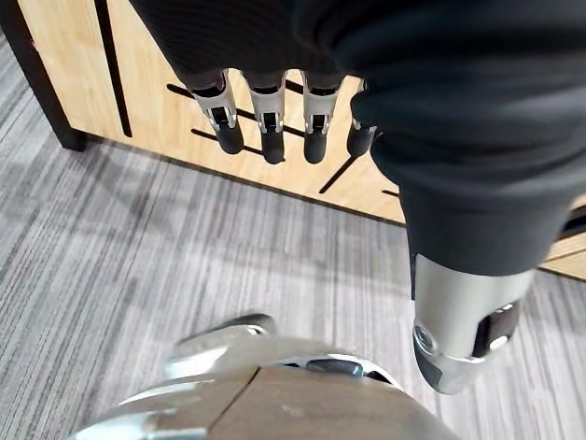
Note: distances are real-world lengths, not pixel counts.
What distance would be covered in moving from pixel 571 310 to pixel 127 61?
1486 mm

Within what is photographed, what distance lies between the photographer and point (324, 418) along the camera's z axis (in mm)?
160

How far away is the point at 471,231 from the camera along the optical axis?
0.07 meters

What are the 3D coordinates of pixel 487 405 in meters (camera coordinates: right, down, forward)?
(0.528, 0.504, 0.735)

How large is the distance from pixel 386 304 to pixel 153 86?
70.0cm

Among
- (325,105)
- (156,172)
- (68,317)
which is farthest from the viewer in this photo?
(156,172)

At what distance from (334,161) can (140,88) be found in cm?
36.1

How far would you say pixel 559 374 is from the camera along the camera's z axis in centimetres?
85.7

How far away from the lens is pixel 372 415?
0.17m

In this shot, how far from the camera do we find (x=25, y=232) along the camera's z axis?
0.53 m

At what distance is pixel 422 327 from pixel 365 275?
682 mm

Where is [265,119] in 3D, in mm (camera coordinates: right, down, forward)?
(-15, -57, 161)

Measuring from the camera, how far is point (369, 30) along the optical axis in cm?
5.4

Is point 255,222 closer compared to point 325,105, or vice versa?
point 325,105

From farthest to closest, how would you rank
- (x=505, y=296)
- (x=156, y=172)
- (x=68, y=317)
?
(x=156, y=172) → (x=68, y=317) → (x=505, y=296)

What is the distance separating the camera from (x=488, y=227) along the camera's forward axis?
6.3 centimetres

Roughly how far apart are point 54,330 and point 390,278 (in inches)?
28.97

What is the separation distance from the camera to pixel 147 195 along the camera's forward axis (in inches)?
24.91

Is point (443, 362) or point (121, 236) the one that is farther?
point (121, 236)

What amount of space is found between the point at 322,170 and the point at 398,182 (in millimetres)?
540

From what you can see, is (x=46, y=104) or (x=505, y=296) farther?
(x=46, y=104)

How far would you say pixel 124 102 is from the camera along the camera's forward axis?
1.670 ft

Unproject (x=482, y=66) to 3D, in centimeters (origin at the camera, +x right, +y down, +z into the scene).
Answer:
(3.1, -2.5, 4.6)
